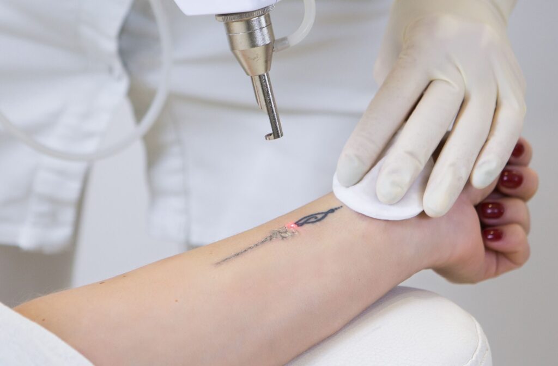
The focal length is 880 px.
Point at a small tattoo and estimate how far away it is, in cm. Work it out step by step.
Position in the image: (284, 232)
Edges: (214, 264), (342, 206)
Size in pixels = √((342 − 214)² + (264 − 206)²) = 141 px
True size ≈ 9.5 cm
Depth = focal length × true size / size in pixels = 880 × 9.5 / 141 = 59.3 cm
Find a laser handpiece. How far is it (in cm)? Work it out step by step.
Position in the image: (255, 56)
Edges: (243, 13), (277, 138)
Size in pixels = √((277 − 243)² + (138 − 13)²) = 130 px
True size ≈ 7.6 cm
Depth = focal length × true size / size in pixels = 880 × 7.6 / 130 = 51.4 cm
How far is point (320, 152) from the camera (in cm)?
81.6
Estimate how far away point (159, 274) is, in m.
0.548
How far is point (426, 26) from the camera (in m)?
0.670
